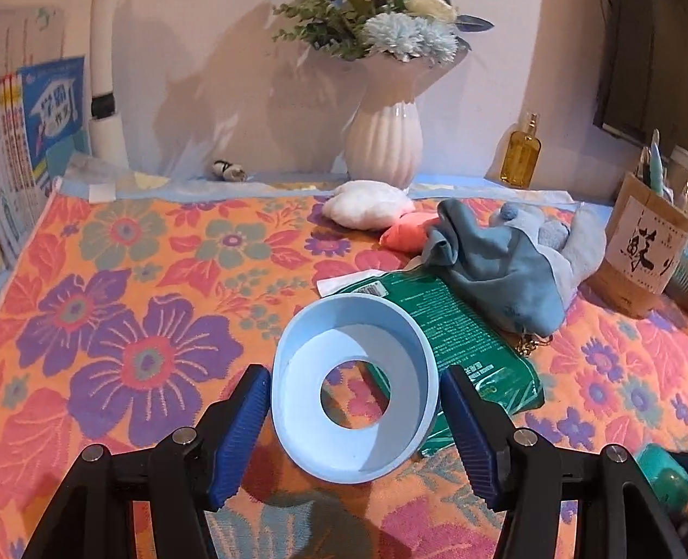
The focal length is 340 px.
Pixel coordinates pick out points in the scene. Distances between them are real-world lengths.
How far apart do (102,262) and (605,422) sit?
0.41m

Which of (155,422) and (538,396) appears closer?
(155,422)

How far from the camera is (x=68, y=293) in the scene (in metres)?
0.20

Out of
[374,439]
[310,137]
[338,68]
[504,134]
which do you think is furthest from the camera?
[504,134]

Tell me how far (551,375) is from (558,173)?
1.743 ft

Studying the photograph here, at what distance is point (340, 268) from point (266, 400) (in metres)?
0.16

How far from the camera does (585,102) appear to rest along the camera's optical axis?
0.45 m

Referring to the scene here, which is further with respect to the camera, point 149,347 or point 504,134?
point 504,134

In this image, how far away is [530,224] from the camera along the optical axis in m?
0.24

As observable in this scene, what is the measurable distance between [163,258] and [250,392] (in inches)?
8.11

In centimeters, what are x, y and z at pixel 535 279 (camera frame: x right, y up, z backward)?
(11.8, 0.0, -18.2)

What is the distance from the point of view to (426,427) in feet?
0.32

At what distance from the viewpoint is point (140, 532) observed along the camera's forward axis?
94mm

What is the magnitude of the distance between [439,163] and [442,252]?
1.063 ft

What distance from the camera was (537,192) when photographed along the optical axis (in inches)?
18.77

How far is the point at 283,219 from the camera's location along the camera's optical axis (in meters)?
0.32

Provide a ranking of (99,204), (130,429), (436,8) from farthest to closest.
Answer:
(99,204)
(436,8)
(130,429)

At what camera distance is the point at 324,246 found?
28.8 centimetres

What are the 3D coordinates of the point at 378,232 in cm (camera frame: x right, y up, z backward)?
(3.2, 4.4, -30.8)

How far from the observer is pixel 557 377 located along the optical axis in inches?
7.30

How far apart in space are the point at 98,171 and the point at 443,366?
1.354 ft

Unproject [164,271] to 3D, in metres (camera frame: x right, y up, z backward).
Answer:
(-0.143, 0.006, -0.239)

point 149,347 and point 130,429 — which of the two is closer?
point 130,429
